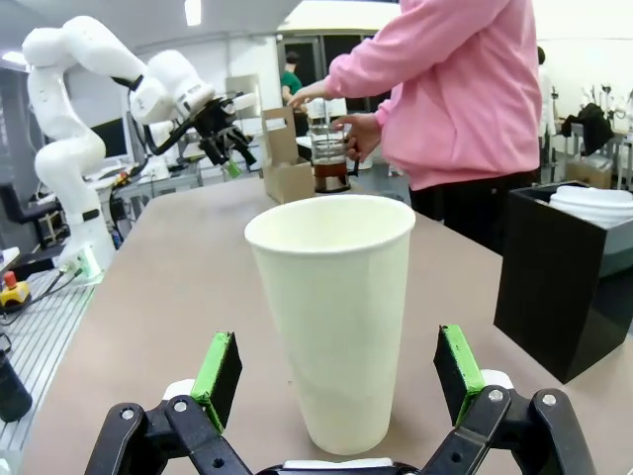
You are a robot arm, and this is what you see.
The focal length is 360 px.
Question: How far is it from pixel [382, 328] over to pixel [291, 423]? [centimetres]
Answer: The distance is about 13.9 centimetres.

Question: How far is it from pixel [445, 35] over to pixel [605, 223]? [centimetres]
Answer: The distance is about 46.1 centimetres.

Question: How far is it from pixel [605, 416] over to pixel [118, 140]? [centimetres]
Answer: The distance is about 344.4 centimetres.

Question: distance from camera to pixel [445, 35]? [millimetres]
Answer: About 523 millimetres from the camera.

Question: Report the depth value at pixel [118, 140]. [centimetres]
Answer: Depth: 278.2 centimetres.

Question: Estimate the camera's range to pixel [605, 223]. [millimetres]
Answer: 220 millimetres from the camera.

